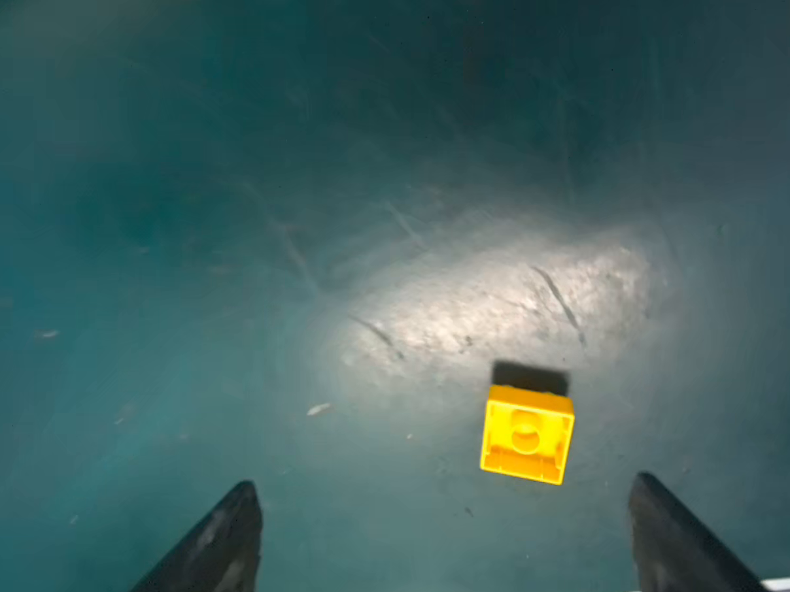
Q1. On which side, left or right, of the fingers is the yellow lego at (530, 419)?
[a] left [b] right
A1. b

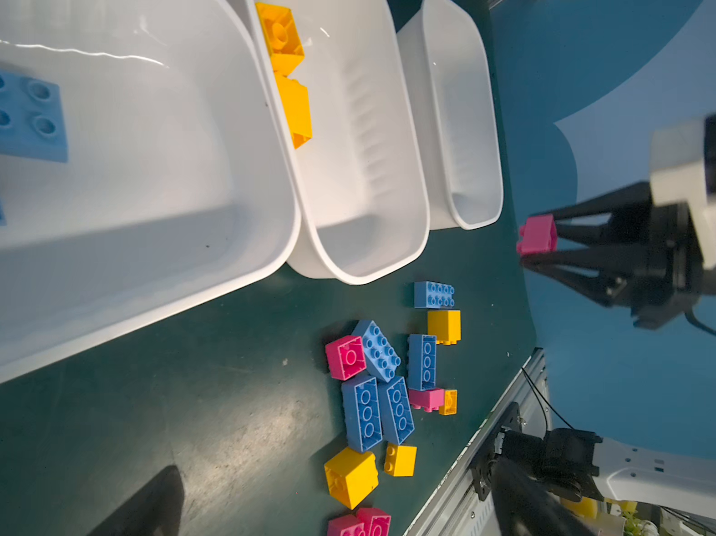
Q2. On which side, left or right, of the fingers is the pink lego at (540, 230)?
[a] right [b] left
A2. a

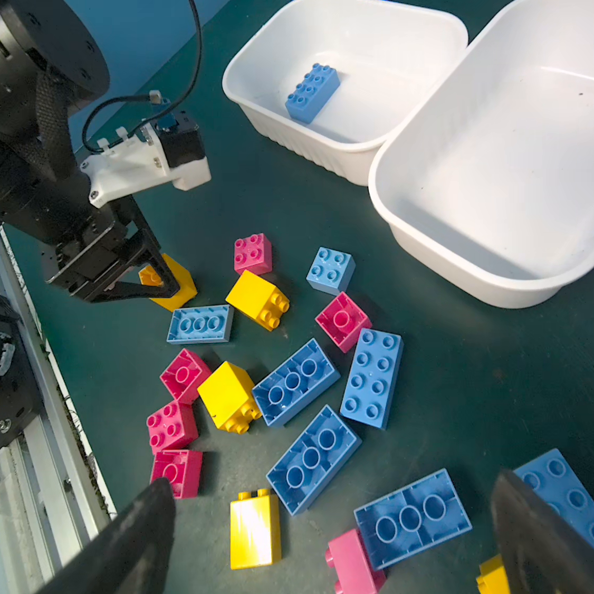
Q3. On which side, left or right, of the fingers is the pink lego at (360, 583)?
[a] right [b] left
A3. a

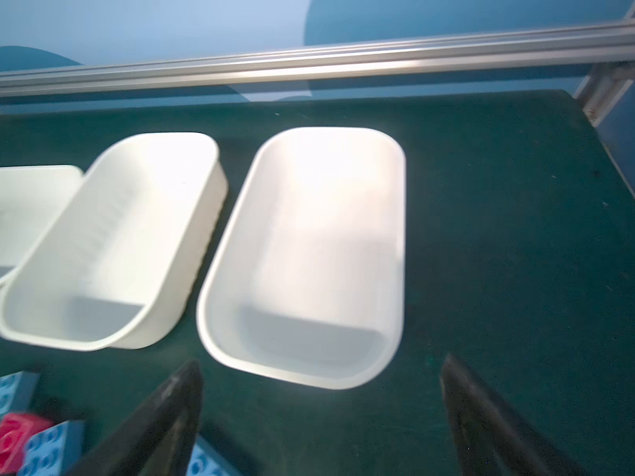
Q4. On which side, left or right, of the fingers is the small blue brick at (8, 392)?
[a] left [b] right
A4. a

